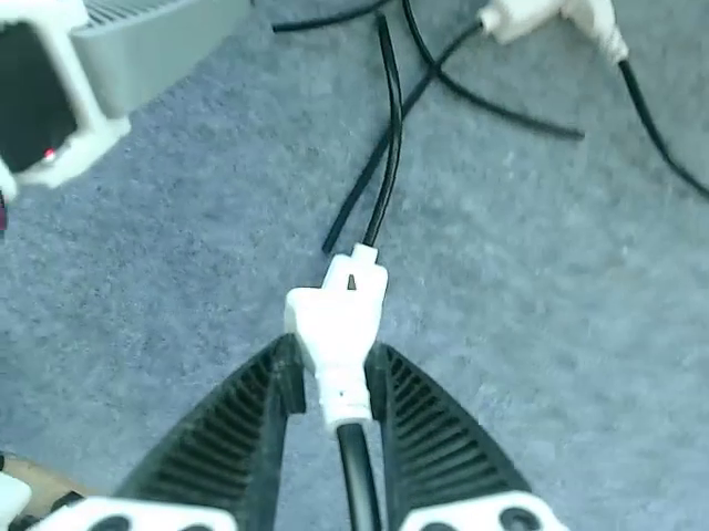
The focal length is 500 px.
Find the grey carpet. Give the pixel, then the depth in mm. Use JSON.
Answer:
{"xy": [576, 288], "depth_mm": 244}

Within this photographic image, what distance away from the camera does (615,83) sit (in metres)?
0.242

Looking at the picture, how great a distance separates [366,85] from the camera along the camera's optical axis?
245 millimetres

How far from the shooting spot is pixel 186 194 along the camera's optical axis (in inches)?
9.79

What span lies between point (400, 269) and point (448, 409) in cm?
14.8

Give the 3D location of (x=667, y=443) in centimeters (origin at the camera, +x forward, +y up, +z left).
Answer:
(24.7, -8.7, -14.8)

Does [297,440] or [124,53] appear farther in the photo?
[297,440]

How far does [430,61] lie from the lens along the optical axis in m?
0.242

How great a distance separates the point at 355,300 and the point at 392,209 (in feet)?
0.388

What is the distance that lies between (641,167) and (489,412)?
0.140 metres

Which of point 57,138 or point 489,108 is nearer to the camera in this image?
point 57,138

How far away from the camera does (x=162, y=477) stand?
0.083 metres

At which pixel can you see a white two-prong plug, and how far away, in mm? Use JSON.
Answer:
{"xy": [335, 319], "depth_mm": 130}

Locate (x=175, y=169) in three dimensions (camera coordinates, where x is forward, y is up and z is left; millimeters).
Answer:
(248, 48, 94)

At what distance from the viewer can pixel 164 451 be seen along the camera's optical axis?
88mm

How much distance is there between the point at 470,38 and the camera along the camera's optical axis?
24.4 centimetres

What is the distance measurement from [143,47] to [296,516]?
0.732 ft

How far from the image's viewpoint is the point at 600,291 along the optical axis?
0.244 meters

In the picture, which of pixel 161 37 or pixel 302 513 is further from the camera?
pixel 302 513
